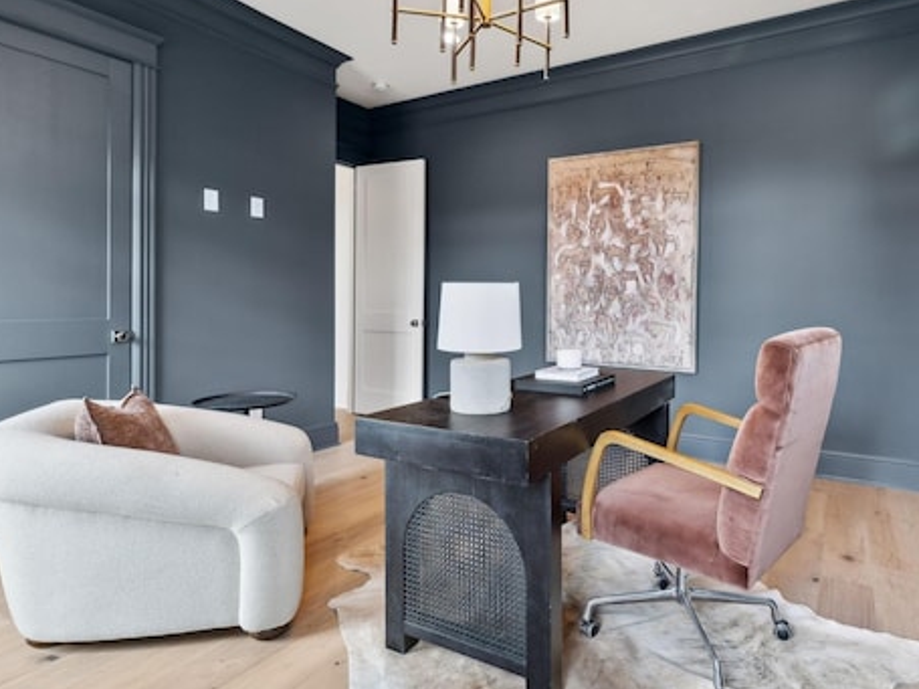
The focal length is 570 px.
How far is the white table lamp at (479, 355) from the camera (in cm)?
163.7
